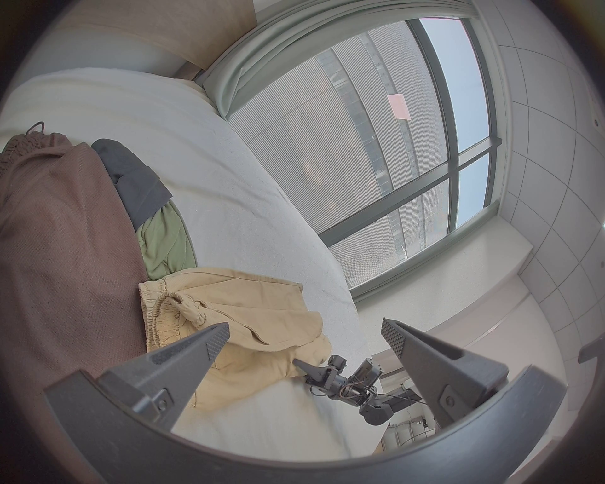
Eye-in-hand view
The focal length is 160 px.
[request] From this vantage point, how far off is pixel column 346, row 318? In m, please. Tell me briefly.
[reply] From the viewpoint of this photo, pixel column 346, row 318 is 0.905 m away.
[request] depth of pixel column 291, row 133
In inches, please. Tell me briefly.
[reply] In camera coordinates, pixel column 291, row 133 has a depth of 38.0 in.
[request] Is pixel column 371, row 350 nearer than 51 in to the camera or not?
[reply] Nope
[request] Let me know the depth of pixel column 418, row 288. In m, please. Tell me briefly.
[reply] Pixel column 418, row 288 is at a depth of 1.736 m.
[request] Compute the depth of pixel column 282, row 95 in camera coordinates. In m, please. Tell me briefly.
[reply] Looking through the camera, pixel column 282, row 95 is about 0.791 m away.
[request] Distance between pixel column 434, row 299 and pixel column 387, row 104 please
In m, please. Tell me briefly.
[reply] The distance separating pixel column 434, row 299 and pixel column 387, row 104 is roughly 2.057 m.
